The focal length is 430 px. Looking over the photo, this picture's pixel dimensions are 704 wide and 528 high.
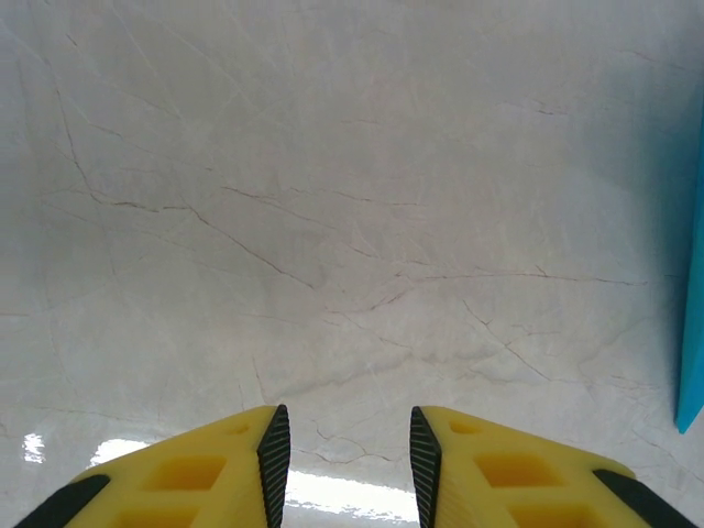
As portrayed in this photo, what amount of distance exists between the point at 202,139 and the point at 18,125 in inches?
2.60

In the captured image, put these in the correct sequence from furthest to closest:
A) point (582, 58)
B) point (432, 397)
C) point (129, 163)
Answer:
point (582, 58)
point (432, 397)
point (129, 163)

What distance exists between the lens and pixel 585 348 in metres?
0.215

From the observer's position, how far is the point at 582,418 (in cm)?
21.4

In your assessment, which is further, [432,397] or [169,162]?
[432,397]

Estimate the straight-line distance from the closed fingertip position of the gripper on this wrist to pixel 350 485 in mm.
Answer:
112

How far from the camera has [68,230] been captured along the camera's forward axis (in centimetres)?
16.3

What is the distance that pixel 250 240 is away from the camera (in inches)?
7.03

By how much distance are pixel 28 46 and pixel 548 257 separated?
0.779 ft

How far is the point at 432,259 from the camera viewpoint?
197 millimetres

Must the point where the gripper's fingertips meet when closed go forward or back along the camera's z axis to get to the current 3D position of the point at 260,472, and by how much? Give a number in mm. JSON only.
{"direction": "back", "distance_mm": 26}

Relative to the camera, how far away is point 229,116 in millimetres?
177

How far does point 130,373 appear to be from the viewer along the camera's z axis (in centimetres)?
16.7

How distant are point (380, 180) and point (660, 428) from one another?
198 millimetres

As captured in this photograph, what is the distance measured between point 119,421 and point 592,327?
0.722 feet

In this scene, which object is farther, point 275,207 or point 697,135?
point 697,135

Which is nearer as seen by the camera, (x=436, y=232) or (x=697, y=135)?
(x=436, y=232)

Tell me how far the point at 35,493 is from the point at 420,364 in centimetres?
15.9

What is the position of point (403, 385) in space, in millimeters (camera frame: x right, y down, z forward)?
(26, 54, 193)

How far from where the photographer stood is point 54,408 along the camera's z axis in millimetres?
161

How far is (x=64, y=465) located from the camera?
0.161 meters

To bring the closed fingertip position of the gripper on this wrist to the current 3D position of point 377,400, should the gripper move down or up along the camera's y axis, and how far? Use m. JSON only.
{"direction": "down", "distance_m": 0.024}

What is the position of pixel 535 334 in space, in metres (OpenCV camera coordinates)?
(0.092, 0.034, 0.209)

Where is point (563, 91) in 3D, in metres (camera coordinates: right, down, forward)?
(0.109, -0.087, 0.214)

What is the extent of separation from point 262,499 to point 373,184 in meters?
0.145

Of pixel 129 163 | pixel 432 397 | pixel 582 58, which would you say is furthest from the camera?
pixel 582 58

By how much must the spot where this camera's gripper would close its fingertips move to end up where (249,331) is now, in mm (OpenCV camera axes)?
(-41, -8, 85)
